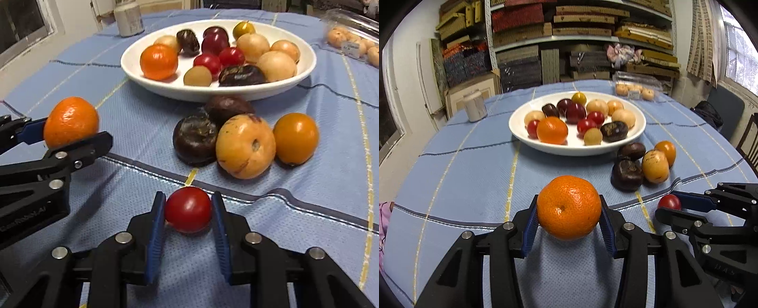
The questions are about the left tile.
the depth at the small glossy red tomato seen at [188, 209]?
11.0 cm
Which is farther out, the grey cylindrical jar seen at [128, 19] or the spot at pixel [243, 131]?
the grey cylindrical jar seen at [128, 19]
What is the distance between the camera and the spot at pixel [32, 239]?
13.4 cm
